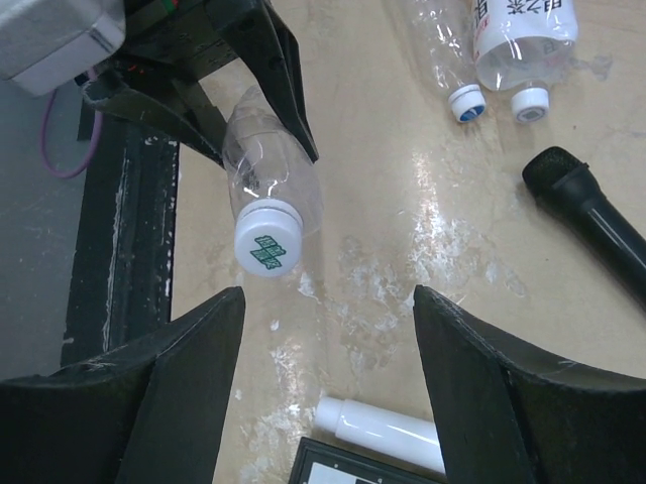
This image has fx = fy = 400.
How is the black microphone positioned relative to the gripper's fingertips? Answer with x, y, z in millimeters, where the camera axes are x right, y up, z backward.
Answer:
192, 68, -173
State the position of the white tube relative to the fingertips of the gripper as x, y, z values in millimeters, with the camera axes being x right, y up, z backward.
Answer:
50, -126, -155
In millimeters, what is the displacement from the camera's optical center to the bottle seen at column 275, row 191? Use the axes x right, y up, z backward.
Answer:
-26, 27, -187
